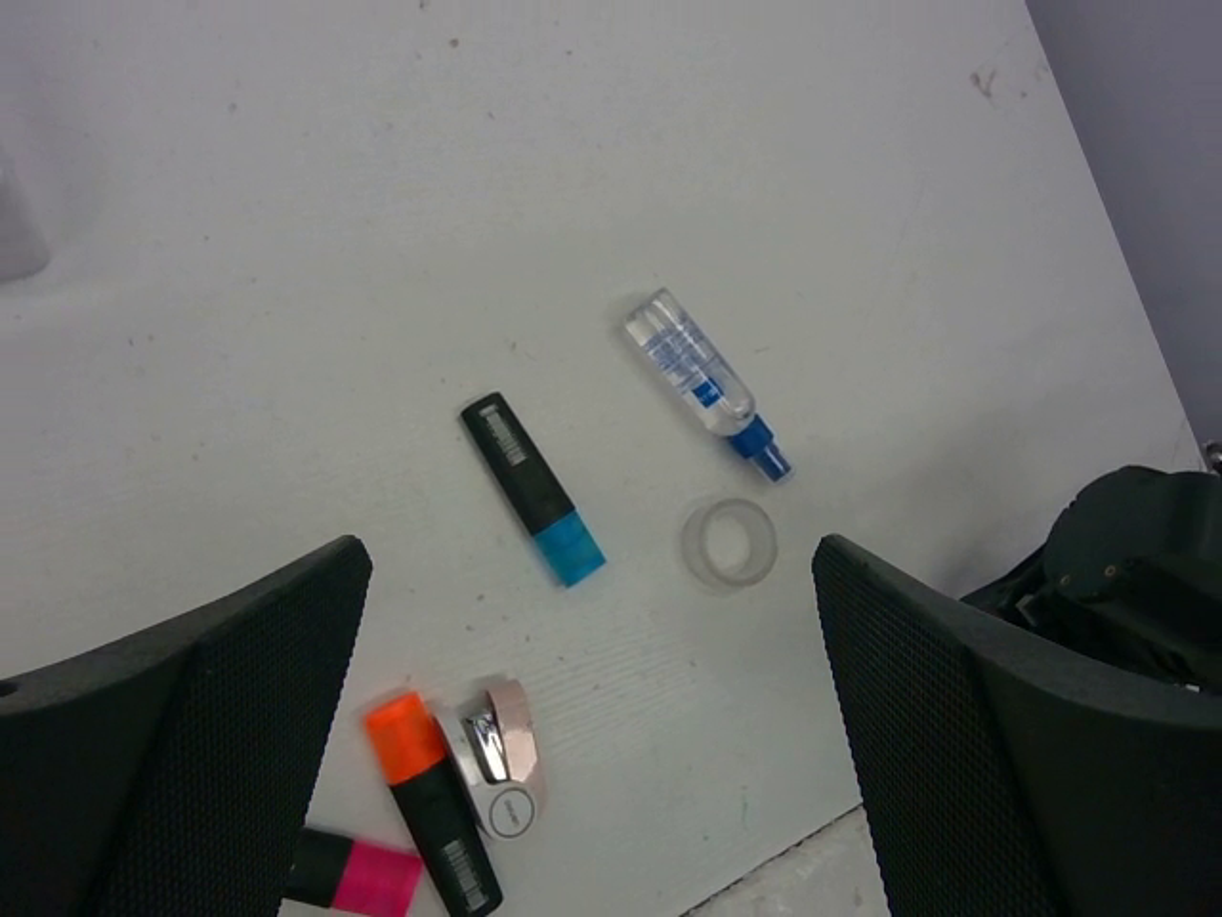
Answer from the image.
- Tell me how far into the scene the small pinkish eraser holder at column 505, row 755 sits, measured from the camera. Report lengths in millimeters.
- 336 millimeters
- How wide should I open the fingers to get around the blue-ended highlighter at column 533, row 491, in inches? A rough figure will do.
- 1 inch
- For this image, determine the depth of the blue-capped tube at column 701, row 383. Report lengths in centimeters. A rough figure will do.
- 41 centimeters
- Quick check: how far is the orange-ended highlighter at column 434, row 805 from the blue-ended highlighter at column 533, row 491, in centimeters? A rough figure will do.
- 15 centimeters
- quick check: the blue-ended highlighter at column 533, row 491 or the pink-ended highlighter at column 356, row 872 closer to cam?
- the pink-ended highlighter
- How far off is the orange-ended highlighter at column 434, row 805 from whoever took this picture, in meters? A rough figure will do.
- 0.33 meters
